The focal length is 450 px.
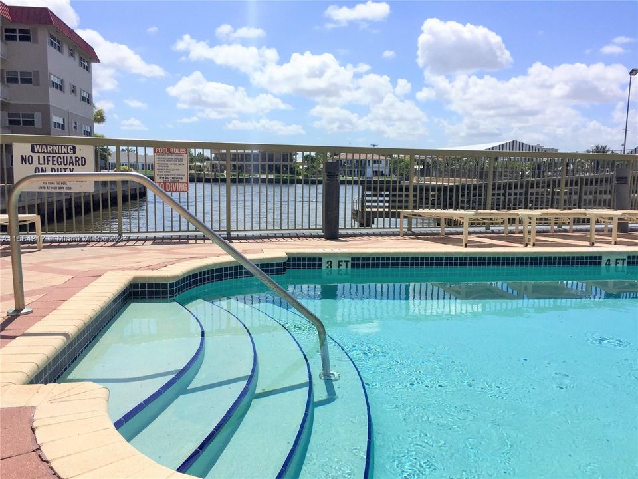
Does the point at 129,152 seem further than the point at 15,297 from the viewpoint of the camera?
Yes

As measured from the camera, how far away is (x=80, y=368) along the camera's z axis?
2.88 meters

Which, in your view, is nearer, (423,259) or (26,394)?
(26,394)

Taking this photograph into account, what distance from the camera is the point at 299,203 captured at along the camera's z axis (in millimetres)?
22438

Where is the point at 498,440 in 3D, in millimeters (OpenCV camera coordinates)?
(1059, 1180, 2662)

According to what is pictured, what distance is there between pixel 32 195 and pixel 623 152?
25924 millimetres

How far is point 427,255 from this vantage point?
723cm

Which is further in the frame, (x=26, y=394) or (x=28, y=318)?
(x=28, y=318)

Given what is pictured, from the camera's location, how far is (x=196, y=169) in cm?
860

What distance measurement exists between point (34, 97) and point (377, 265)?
37348 millimetres

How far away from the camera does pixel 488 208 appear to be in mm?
10492

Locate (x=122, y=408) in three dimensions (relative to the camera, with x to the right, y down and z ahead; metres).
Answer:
(-1.00, 0.86, 2.30)

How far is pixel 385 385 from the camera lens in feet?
10.9

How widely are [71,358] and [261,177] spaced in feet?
21.8

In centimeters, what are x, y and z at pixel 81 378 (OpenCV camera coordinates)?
(-143, 83, 272)

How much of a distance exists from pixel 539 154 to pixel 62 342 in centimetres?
1059

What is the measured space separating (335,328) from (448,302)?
1843 millimetres

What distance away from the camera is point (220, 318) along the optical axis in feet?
13.9

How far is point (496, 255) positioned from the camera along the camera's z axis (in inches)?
291

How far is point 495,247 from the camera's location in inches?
309

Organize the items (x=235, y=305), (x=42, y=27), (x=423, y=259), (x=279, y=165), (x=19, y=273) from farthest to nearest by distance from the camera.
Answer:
(x=42, y=27), (x=279, y=165), (x=423, y=259), (x=235, y=305), (x=19, y=273)

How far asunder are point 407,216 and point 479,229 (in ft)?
6.10

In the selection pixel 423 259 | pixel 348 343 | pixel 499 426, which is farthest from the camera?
pixel 423 259
